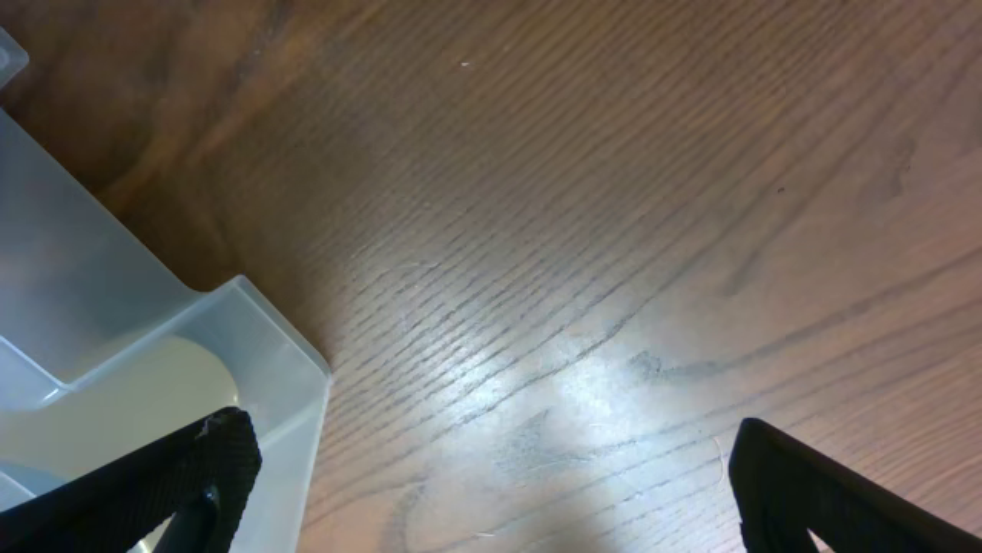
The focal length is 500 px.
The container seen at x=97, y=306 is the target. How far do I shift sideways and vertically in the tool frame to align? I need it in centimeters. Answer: left by 16.6 centimeters and down by 2.8 centimeters
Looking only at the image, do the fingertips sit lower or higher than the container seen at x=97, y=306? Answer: lower
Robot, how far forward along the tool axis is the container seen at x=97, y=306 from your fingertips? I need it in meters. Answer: 0.112 meters
